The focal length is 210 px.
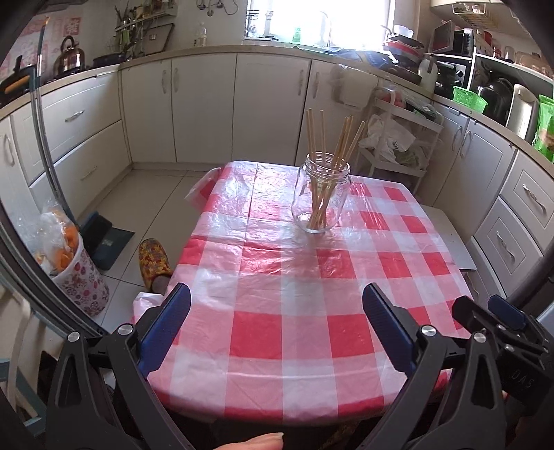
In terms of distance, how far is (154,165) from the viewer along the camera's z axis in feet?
4.03

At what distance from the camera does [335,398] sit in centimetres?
15.8

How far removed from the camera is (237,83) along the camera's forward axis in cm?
90.6

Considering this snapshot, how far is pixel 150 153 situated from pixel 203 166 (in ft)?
1.28

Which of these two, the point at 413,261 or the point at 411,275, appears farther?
the point at 413,261

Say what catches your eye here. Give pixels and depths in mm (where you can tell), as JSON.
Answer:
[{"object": "glass jar", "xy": [320, 197]}, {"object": "table", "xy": [277, 346], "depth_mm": 204}, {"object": "chopsticks", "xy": [338, 152], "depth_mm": 307}]

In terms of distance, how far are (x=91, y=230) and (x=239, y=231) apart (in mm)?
695

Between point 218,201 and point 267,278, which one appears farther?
point 218,201

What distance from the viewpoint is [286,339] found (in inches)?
8.33

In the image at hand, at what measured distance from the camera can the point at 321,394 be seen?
16.2cm

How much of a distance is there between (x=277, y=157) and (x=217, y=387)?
1.17 meters

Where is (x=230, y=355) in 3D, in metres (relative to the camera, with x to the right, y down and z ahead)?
(-0.046, 0.134, 0.188)

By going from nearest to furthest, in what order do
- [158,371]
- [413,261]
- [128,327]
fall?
[128,327]
[158,371]
[413,261]

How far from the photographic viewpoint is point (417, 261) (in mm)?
322

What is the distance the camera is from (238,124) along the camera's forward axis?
1.06 meters

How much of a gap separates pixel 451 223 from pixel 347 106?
2.601 feet

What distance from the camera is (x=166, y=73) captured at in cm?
83.0

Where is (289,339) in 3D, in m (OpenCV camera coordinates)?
(0.016, 0.126, 0.213)
